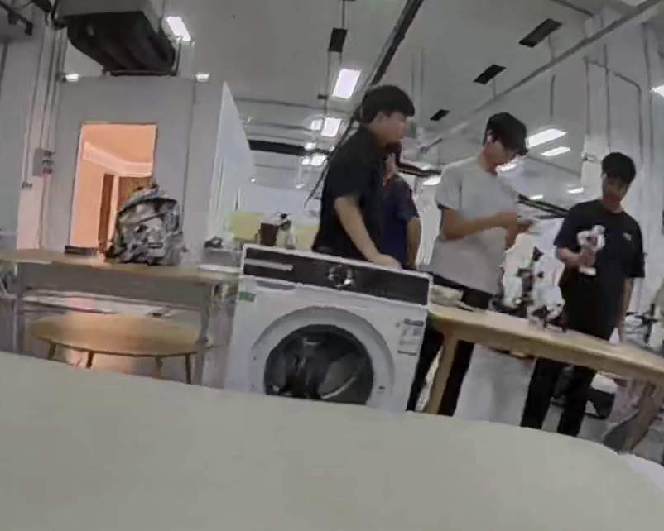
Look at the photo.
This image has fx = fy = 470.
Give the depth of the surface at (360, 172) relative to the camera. Looking through the camera, the surface at (360, 172) is about 2.08 m away.
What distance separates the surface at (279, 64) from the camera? The z-distance from the camera to the surface at (279, 64) is 8.59 m.
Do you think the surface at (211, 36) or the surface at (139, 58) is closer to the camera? Out of the surface at (211, 36) and the surface at (139, 58), closest to the camera is the surface at (139, 58).
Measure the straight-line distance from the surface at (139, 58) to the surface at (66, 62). The segment joining the surface at (139, 58) and the surface at (66, 62) has a length of 1.46 m.
